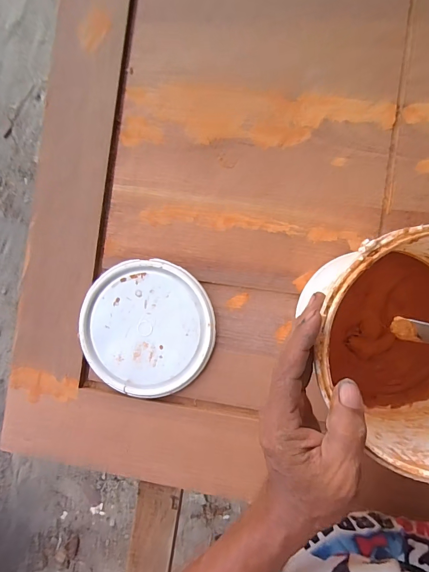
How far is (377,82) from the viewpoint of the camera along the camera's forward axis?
1.401 ft

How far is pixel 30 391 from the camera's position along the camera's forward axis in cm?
47.5

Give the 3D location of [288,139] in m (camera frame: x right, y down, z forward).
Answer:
(0.096, -0.188, 0.441)

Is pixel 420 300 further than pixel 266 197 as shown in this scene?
No

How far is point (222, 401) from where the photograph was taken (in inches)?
17.88

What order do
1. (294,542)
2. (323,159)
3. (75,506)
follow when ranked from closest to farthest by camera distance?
(294,542) < (323,159) < (75,506)

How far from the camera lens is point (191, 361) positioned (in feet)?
1.456

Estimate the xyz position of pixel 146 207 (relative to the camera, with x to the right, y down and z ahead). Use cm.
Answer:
(-9.1, -10.6, 46.1)

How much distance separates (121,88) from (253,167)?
0.212m

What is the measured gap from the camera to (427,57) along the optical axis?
419 millimetres

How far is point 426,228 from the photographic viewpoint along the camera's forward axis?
243 mm

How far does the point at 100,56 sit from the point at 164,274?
30.9 cm

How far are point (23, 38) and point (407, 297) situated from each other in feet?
5.771

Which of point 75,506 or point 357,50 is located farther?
point 75,506

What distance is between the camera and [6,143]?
143.8 centimetres

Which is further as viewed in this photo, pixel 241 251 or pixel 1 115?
pixel 1 115

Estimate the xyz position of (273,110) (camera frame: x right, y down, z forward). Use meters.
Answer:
(0.076, -0.227, 0.442)

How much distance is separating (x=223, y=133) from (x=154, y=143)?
0.310 feet

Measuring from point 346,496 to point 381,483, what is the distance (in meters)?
0.236

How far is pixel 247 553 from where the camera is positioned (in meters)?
0.270

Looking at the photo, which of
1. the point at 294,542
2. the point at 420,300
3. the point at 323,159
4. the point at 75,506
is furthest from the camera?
the point at 75,506

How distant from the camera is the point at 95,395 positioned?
46.6 cm

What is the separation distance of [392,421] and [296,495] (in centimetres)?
15.0
